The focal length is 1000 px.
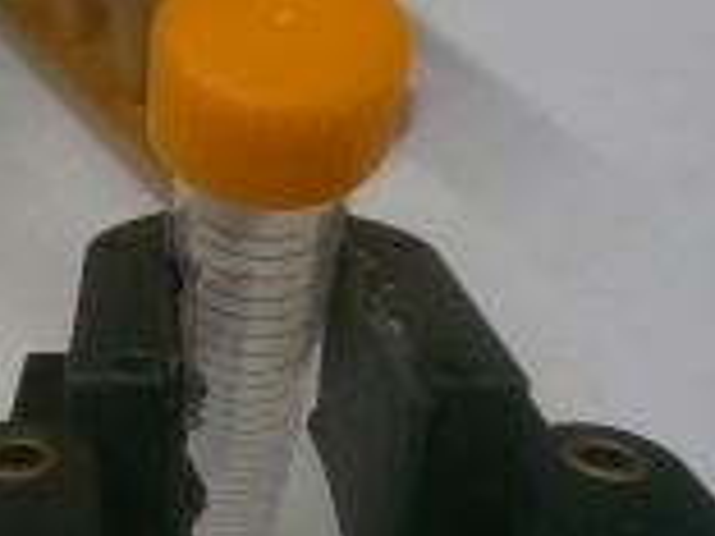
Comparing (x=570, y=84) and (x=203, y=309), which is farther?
(x=570, y=84)

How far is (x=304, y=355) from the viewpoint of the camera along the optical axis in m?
0.10

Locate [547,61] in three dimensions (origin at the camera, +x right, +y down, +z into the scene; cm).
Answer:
(5.2, -5.8, 29.7)

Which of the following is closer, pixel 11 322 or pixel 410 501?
pixel 410 501

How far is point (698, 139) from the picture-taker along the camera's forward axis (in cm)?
28.3

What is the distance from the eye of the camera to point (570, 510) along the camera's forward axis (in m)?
0.07

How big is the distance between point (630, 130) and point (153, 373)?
0.23 meters

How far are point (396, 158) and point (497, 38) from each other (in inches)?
2.24

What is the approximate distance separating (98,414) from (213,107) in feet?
0.08

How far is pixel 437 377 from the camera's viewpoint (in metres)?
0.08

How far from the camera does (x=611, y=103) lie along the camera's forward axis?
0.29 metres

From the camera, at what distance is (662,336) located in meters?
0.24

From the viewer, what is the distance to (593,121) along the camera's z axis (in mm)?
285

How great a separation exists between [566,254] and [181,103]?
20.1cm

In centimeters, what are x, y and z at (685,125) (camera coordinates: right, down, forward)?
(8.4, -3.8, 28.6)

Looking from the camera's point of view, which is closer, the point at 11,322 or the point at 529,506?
the point at 529,506

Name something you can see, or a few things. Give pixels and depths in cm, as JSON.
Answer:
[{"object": "orange screw cap", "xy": [277, 84], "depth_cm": 6.2}]

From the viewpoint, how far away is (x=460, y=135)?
27.7 cm
